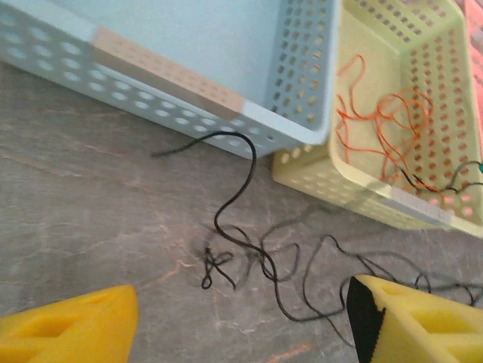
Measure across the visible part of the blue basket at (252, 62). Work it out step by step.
Actual span ≈ 19.5 cm
Edges: (42, 77), (333, 77)
Span in the image = 333 - 42 = 291 px
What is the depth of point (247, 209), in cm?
25.2
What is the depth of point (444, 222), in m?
0.246
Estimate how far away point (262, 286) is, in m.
0.243
